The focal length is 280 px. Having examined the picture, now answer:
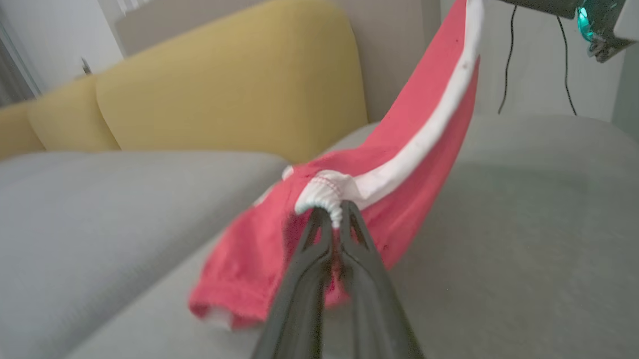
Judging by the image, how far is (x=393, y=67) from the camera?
811 mm

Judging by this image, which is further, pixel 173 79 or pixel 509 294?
pixel 173 79

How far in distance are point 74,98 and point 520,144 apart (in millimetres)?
1750

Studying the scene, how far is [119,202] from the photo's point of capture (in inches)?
20.00

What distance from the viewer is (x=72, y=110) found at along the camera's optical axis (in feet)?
4.583

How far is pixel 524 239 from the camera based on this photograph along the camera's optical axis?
0.680 ft

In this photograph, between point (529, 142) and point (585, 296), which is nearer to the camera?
point (585, 296)

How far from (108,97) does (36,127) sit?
1320 mm

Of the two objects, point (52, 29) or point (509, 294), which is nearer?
point (509, 294)

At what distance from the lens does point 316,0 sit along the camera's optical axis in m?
0.655

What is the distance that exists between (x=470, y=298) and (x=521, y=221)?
0.331 ft

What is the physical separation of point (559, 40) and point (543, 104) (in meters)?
0.192

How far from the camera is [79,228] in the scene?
44.8 centimetres

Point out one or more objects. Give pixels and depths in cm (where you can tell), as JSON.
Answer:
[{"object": "garment", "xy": [420, 137]}, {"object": "grey seat", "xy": [539, 228], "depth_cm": 21.5}, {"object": "yellow backrest", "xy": [227, 75], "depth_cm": 73.7}, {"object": "black cable", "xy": [508, 58]}]

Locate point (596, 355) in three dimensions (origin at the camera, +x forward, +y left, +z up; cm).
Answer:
(13.2, -15.2, -9.7)

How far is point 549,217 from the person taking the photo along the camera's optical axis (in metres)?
0.225

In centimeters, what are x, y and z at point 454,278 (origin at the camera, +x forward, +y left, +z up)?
(18.6, -9.5, -7.0)

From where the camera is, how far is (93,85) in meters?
1.215
